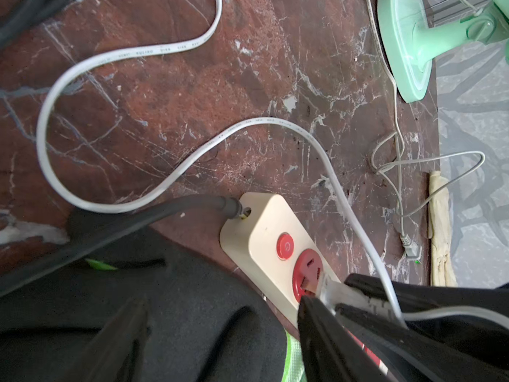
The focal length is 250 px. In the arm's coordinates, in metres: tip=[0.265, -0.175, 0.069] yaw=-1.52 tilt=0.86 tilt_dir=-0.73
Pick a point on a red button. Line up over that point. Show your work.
Red button: at (284, 247)
Spot straight below the gripper: (167, 280)
Gap right in the picture ≈ 0.076 m
Gap up in the picture ≈ 0.009 m
Picture right, in the arm's axes = (cos(yaw), sin(yaw)) = (cos(-1.52), sin(-1.52)) = (0.051, -0.999)
Picture up, in the arm's axes = (-sin(yaw), cos(yaw)) = (0.999, 0.051)
Move = gap right × picture right + gap up × picture up = 0.076 × (0.051, -0.999) + 0.009 × (0.999, 0.051) = (0.013, -0.075) m
New position = tip + move = (0.265, -0.175) + (0.013, -0.075) = (0.278, -0.250) m
Length of the move = √(0.013² + (-0.075)²) = 0.076 m
Lined up before the move (within 0.02 m)? 0.076 ≥ 0.02, so no
